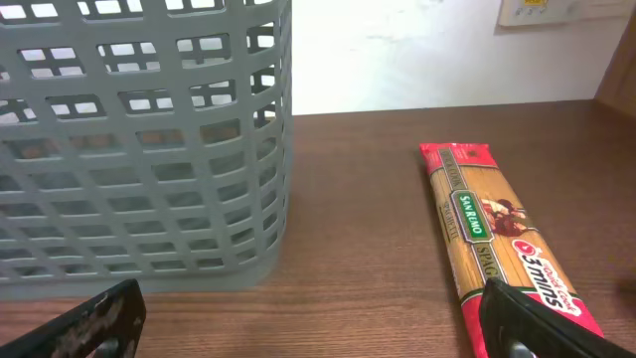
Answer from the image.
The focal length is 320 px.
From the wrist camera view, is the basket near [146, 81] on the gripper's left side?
yes
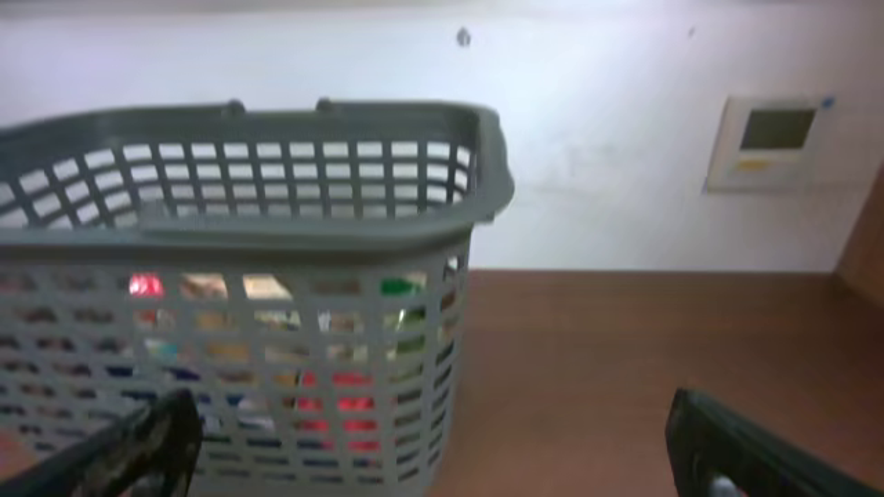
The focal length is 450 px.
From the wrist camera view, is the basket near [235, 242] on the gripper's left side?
yes
